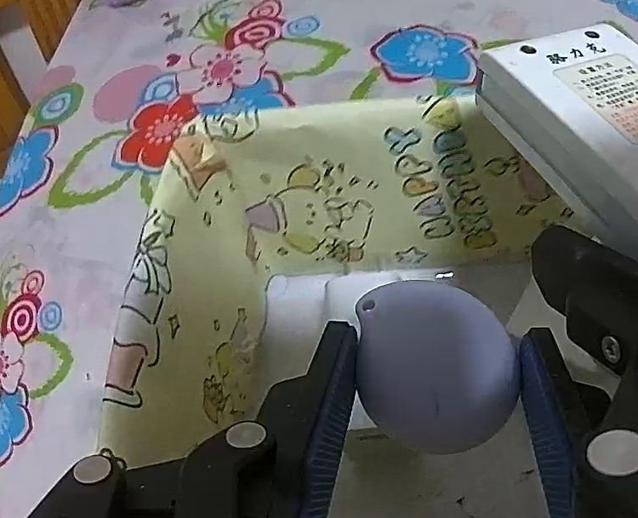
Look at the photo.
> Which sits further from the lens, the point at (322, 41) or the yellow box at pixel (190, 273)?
the point at (322, 41)
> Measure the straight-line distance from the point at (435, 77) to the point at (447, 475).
24.5 cm
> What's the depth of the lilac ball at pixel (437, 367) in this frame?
11.3 cm
